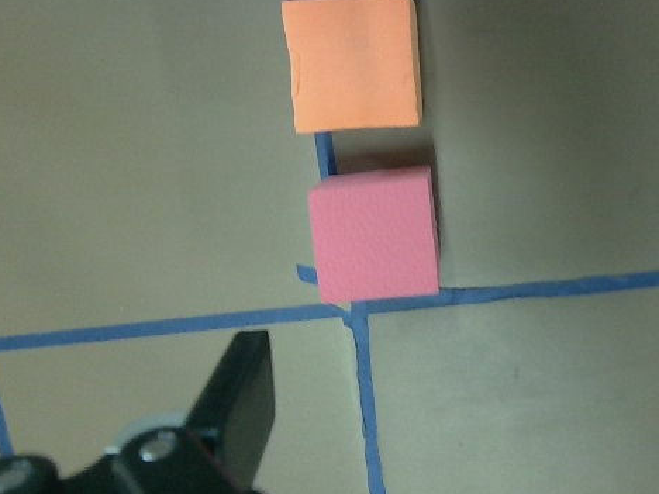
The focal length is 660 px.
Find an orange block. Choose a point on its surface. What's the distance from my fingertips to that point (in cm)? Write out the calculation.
Where the fingertips would meet: at (469, 340), depth ≈ 15.9 cm
Orange block: at (352, 45), depth ≈ 30.1 cm
Ahead = object depth − fingertip depth = 30.1 − 15.9 = 14.2 cm
Right of the fingertips ≈ -4.3 cm
Down from the fingertips ≈ -10.0 cm
Distance = √(ahead² + right² + down²) = √(14.2² + (-4.3)² + (-10.0)²) = 17.9 cm
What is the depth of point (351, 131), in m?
0.37
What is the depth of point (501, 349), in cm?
39.1
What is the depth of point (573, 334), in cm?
38.7
